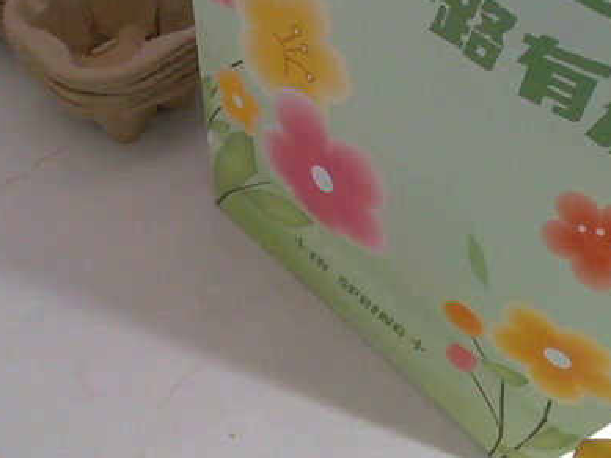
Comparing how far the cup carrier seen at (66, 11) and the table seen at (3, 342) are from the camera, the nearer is the table.
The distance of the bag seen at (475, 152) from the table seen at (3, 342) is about 24 centimeters.
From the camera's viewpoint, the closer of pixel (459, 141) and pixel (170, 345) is pixel (459, 141).
